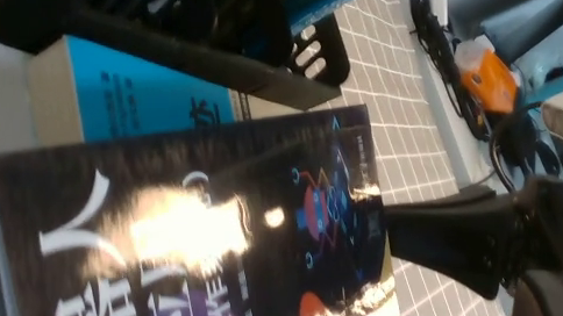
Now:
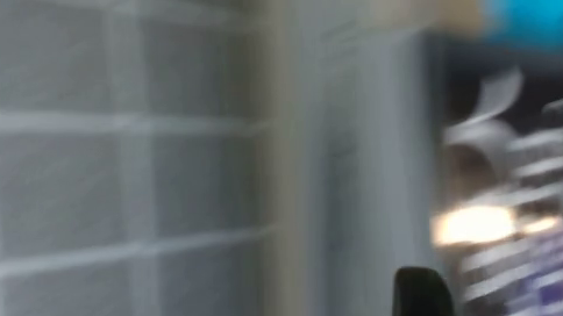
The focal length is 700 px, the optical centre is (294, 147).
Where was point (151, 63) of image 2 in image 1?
out of view
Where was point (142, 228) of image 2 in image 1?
out of view
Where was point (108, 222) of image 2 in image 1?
out of view
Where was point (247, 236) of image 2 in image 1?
out of view
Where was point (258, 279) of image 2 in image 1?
out of view
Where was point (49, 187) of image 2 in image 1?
out of view
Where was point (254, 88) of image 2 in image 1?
out of view
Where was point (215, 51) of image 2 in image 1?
out of view
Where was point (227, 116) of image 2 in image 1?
out of view
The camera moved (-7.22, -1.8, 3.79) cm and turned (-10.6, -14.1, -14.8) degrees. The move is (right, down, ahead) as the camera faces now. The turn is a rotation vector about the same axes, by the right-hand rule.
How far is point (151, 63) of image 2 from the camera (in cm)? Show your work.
Same point in image 1: out of view, so can't triangulate
Depth ~ 22.3 cm
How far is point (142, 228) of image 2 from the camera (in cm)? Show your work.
Same point in image 1: out of view, so can't triangulate
Depth ~ 21.6 cm
